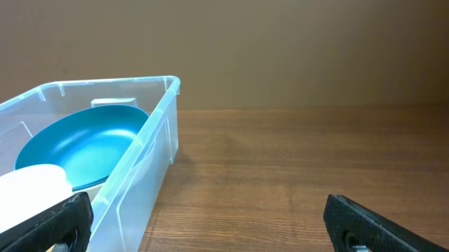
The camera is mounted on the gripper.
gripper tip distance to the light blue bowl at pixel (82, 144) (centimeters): 41.7
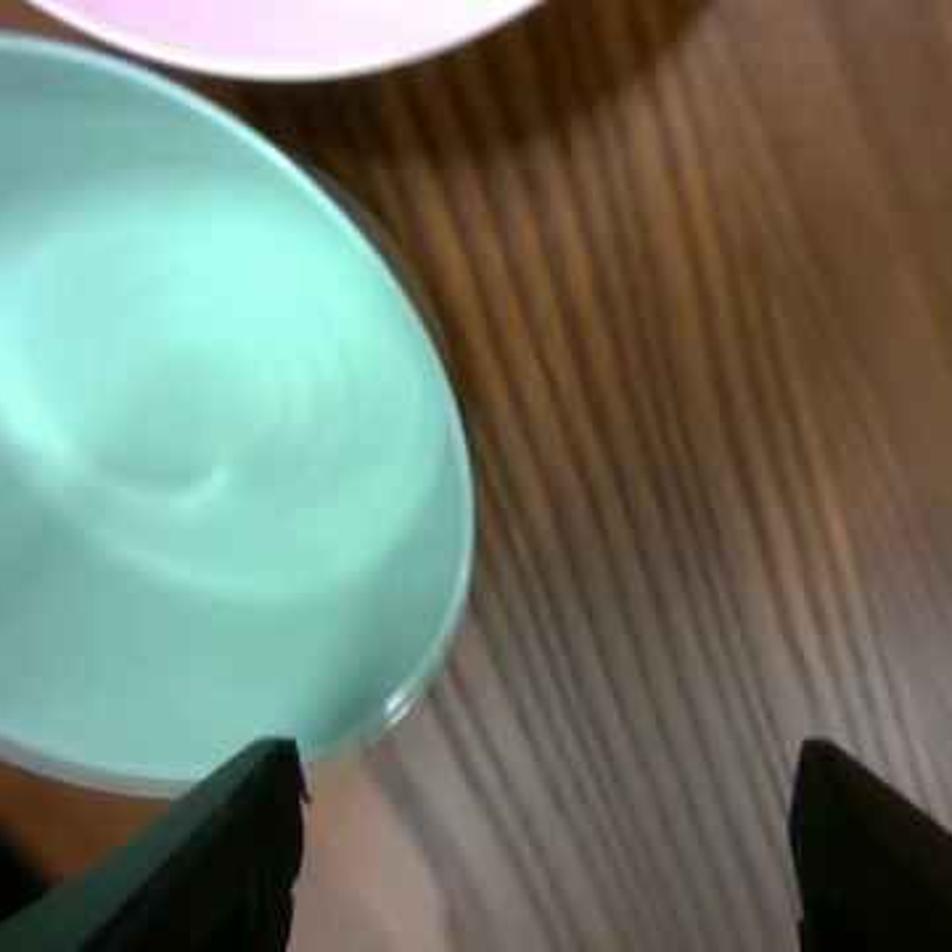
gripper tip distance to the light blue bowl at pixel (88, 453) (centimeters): 13.2
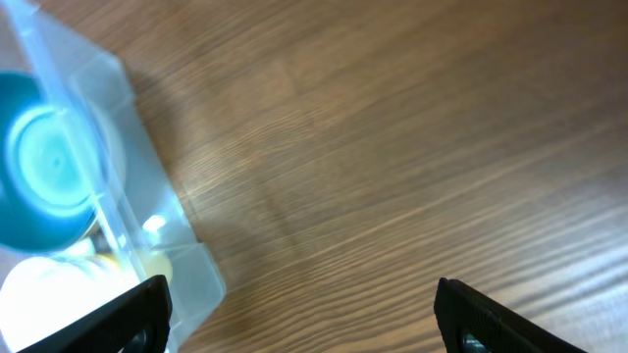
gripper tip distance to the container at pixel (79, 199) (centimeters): 40.9
